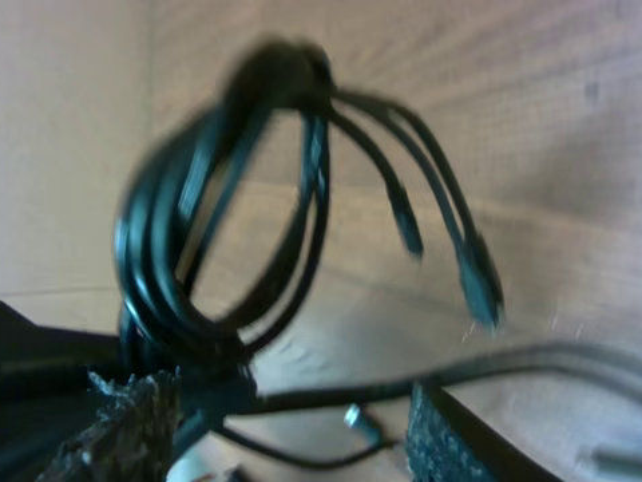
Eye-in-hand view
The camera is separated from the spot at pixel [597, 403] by 24 centimeters.
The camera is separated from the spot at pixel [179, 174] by 8 centimeters.
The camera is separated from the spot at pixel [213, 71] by 59 centimeters.
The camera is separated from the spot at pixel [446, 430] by 7 centimeters.
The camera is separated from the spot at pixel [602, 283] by 24 centimeters.
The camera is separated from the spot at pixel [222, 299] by 59 centimeters.
